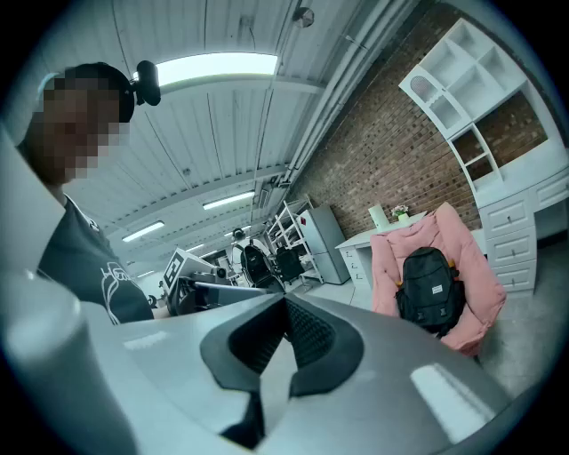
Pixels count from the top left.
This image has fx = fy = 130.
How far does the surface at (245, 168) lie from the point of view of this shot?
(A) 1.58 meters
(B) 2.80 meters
B
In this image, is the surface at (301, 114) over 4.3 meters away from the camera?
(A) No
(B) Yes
A
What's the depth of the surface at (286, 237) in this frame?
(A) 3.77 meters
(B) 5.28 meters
A
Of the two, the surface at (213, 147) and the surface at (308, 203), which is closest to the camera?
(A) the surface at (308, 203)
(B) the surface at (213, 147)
B
